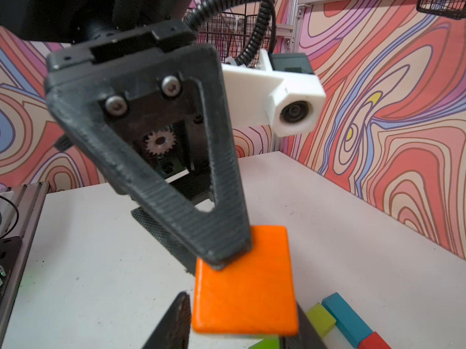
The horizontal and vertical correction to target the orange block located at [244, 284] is 0.2 centimeters to the right and 2.3 centimeters up.
